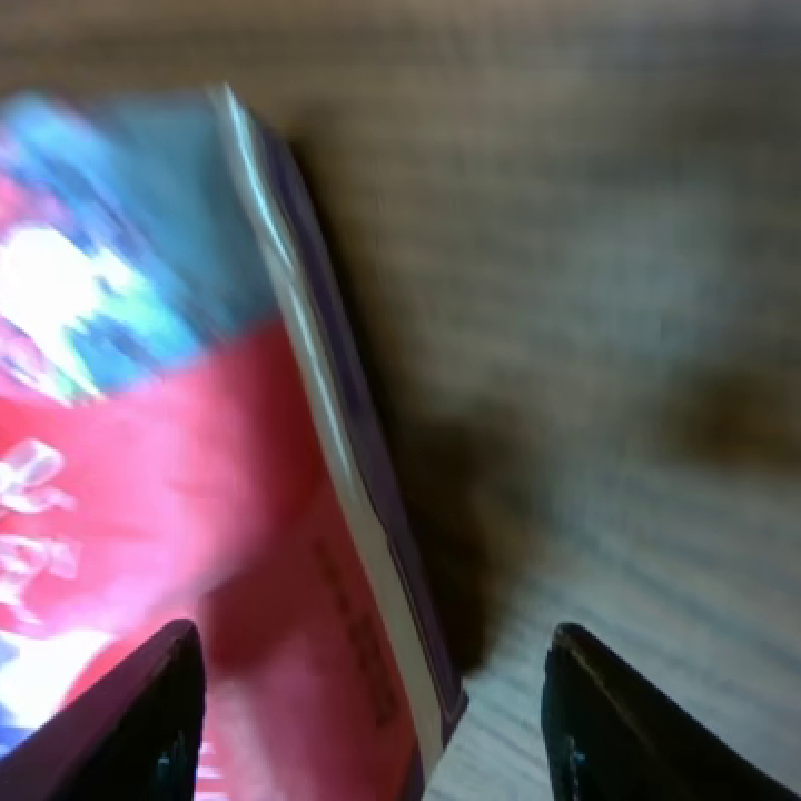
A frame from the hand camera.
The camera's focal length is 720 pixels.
required lateral move for the packet = left
the packet distance along gripper axis (inches) = 0.9
